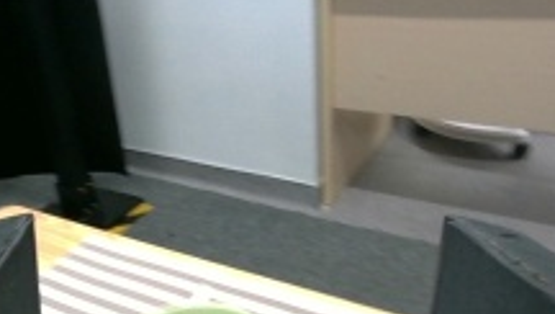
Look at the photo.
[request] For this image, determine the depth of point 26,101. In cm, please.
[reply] 172.1 cm.
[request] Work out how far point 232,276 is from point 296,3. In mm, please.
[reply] 1096 mm.
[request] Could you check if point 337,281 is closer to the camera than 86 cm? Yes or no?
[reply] No.
